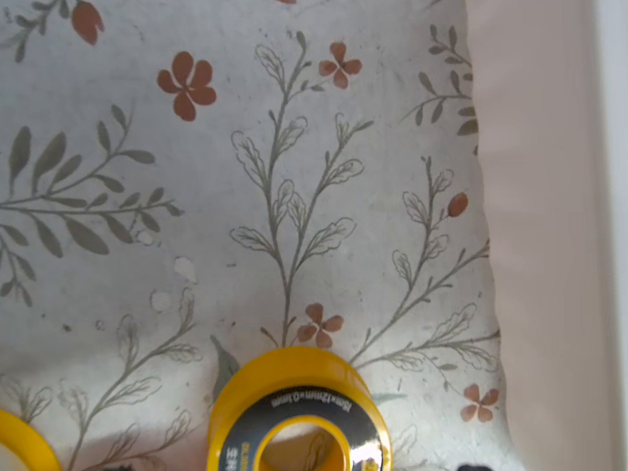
Depth of the surface at [346, 70] from the viewer? Give it in centimeters. Digits only. 12.7
Using depth, how far is the surface at [332, 158] from the surface at [200, 32]? Give it in centimeters. Digits only. 4.9
How far off is the surface at [446, 283] from whoever took this picture? Give it in centimeters. Digits only. 13.7
Range to the surface at [469, 449]? Give it in centimeters. Digits only. 14.3
I'd like the distance from the camera to the surface at [200, 32]. Give it in centimeters. Digits only. 12.0
Let me know the depth of the surface at [271, 176]. Give it in centimeters. Digits only. 12.7
7 centimetres — is the surface at [257, 219] closer than that to the camera? Yes or no? No
